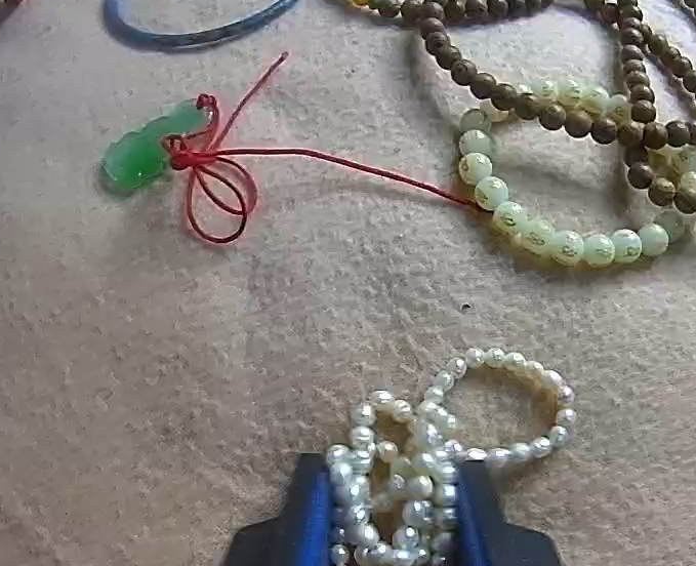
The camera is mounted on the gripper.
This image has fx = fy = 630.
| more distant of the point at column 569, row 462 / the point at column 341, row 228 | The point at column 341, row 228. |
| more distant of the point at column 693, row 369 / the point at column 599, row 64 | The point at column 599, row 64. |
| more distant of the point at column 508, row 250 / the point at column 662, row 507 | The point at column 508, row 250. |
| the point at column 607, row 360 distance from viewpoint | 13 cm. |
